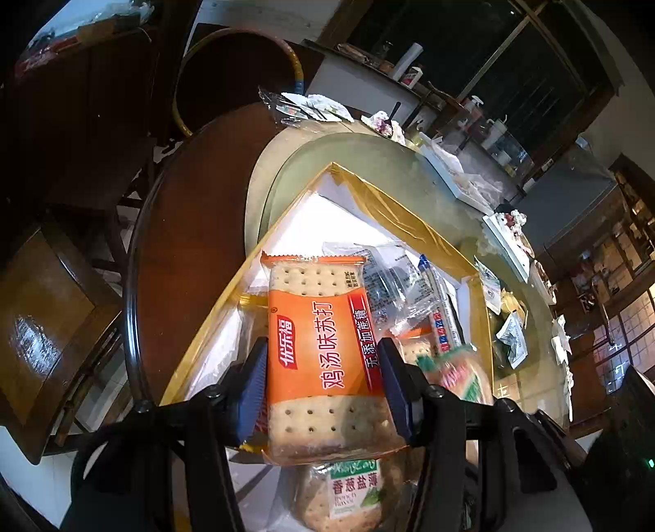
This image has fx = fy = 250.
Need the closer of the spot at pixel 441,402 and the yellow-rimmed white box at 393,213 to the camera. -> The spot at pixel 441,402
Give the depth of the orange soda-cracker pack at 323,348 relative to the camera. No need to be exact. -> 11 centimetres
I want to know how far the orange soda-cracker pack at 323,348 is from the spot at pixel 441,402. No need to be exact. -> 6 centimetres
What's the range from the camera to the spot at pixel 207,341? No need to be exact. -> 12 centimetres
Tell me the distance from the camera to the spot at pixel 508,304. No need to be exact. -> 32 centimetres
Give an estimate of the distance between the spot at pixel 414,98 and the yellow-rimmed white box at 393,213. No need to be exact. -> 133 centimetres
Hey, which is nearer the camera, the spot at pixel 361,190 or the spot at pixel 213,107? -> The spot at pixel 361,190
